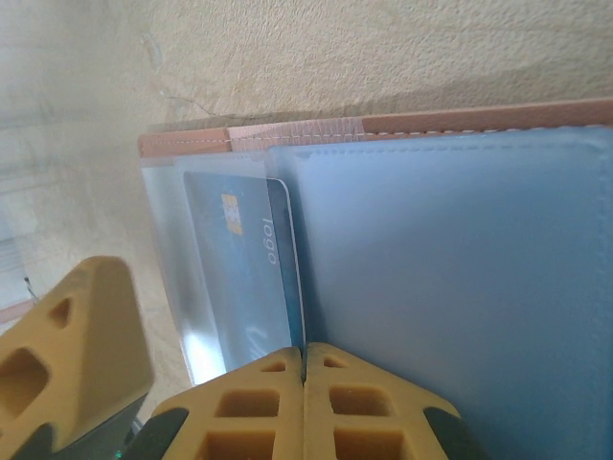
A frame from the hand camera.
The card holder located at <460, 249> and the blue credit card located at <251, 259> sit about 0.056 meters from each other.
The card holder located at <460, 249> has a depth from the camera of 0.058 meters.
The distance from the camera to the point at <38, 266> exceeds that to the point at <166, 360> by 0.250 meters.
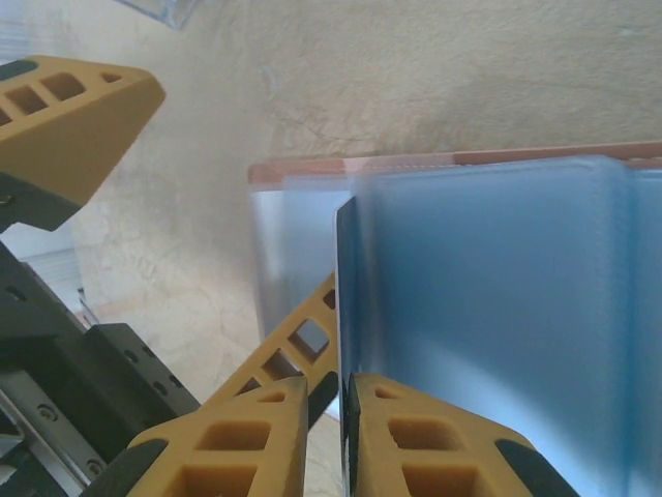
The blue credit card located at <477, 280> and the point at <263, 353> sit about 0.061 meters from each other.
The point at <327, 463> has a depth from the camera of 0.188 meters.
